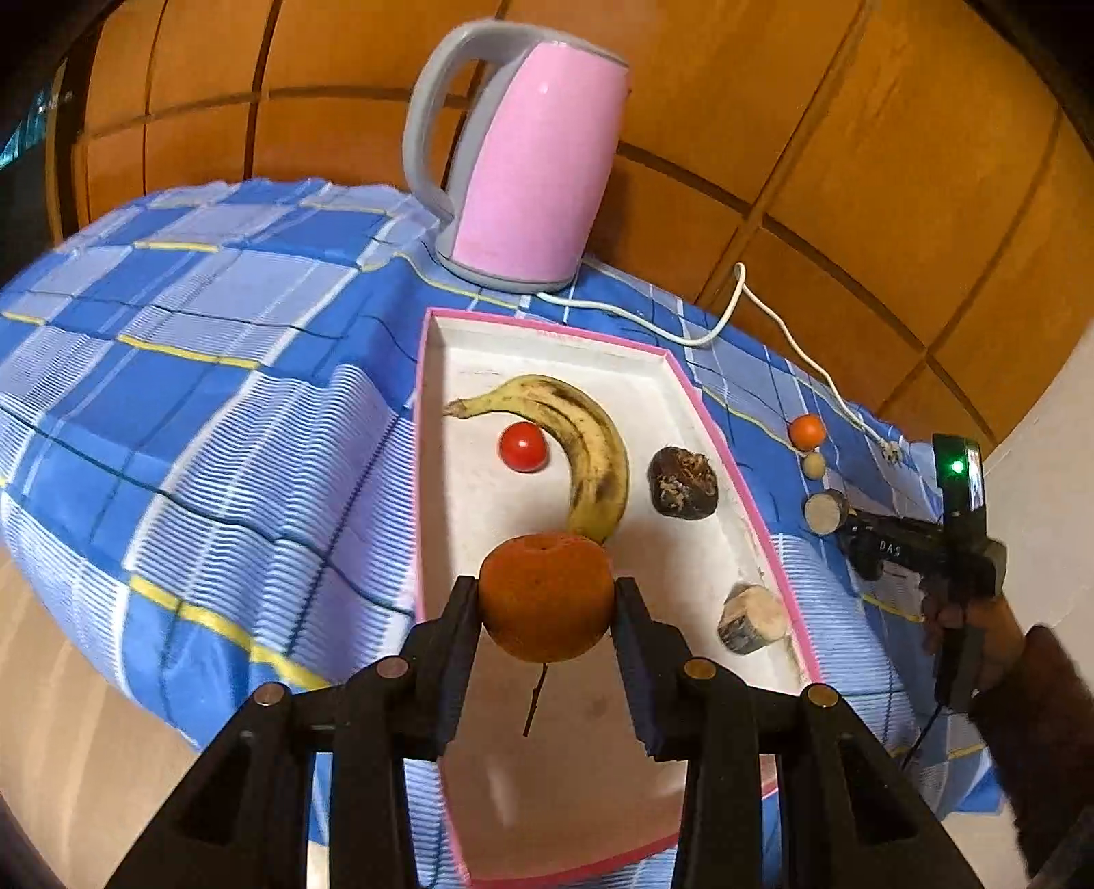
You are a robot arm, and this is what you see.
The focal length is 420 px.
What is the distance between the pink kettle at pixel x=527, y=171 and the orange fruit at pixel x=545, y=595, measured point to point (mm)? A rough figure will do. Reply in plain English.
It comes to 316 mm.
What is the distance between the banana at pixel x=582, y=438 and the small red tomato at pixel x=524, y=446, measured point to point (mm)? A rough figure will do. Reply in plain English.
It comes to 34 mm.
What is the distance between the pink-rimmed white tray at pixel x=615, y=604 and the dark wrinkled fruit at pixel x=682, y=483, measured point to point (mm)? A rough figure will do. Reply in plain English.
It comes to 137 mm.
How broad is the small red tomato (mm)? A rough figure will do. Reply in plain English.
Looks like 26 mm.
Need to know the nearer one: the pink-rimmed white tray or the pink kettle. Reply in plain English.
The pink-rimmed white tray.
